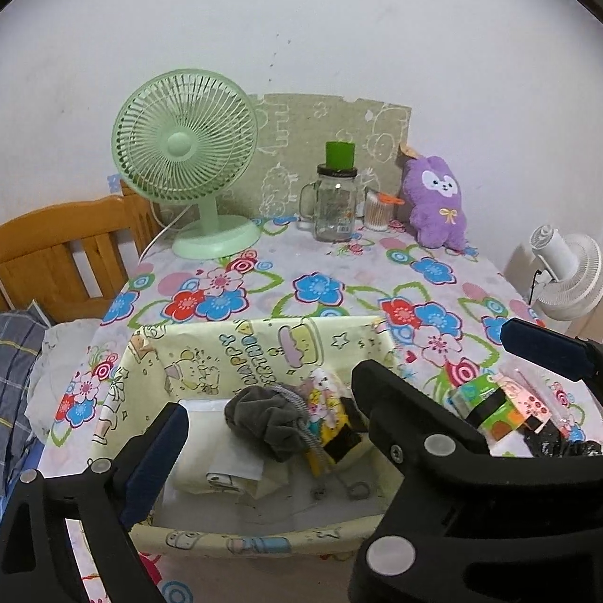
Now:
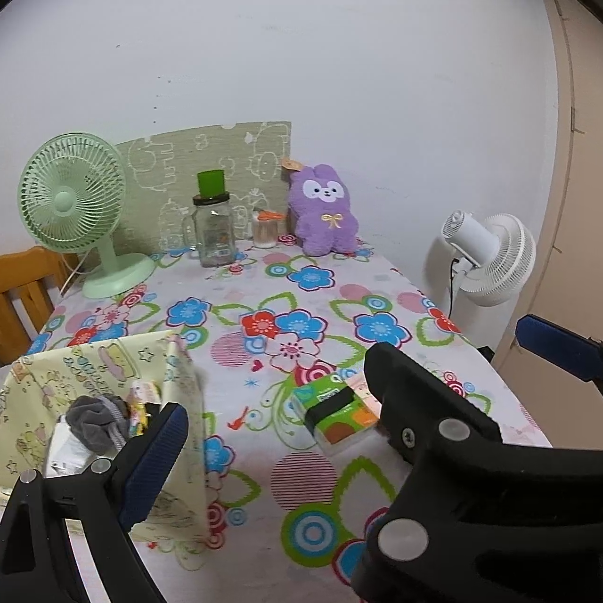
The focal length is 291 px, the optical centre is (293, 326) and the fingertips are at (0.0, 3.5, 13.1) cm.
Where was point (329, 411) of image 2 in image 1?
[491, 410]
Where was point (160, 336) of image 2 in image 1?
[364, 321]
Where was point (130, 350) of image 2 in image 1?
[322, 334]
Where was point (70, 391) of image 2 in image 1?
[211, 374]
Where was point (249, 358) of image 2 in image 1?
[401, 348]
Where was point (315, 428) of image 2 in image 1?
[480, 426]
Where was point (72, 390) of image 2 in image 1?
[214, 374]
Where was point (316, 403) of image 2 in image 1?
[480, 401]
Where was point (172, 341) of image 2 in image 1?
[385, 331]
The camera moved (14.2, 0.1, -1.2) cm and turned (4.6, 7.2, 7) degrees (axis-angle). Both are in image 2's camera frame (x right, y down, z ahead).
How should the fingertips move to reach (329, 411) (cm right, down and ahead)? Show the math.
Match in image 1: (491, 410)
Lens distortion: too large to triangulate
Estimated depth ≈ 25.8 cm
Right of the camera ≈ 3.3 cm
Down from the camera ≈ 7.8 cm
From the fingertips = (right, down, depth) - fingertips = (3.3, 7.8, 25.8) - (0.0, 3.5, 13.1) = (3.3, 4.3, 12.7) cm
Between the fingers? no
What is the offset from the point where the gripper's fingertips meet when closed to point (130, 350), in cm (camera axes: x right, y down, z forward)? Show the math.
Match in image 1: (322, 334)
Lens distortion: too large to triangulate
Estimated depth ≈ 22.9 cm
Right of the camera ≈ -14.6 cm
Down from the camera ≈ 2.2 cm
From the fingertips = (right, down, depth) - fingertips = (-14.6, 2.2, 22.9) - (0.0, 3.5, 13.1) = (-14.6, -1.3, 9.8) cm
Between the fingers? no
